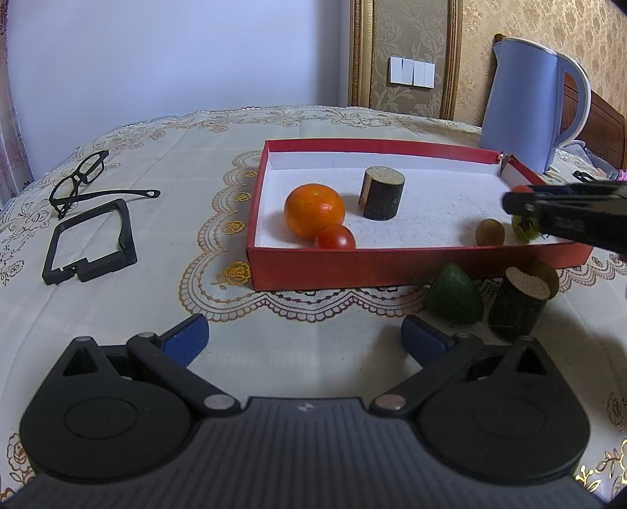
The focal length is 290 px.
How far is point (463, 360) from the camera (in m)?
0.074
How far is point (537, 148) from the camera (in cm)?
35.1
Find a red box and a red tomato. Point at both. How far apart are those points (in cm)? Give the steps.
Red box: pixel (443, 175), depth ≈ 30.5 cm
Red tomato: pixel (336, 235), depth ≈ 17.8 cm
Offset across the image ≈ 15.9 cm
Depth offset = 30.5 − 17.8 = 12.7 cm
Distance = √(offset across the image² + depth offset²) = √(15.9² + 12.7²) = 20.3 cm
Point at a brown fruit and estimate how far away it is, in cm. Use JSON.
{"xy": [490, 232], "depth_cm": 19.0}
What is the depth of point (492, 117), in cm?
39.4
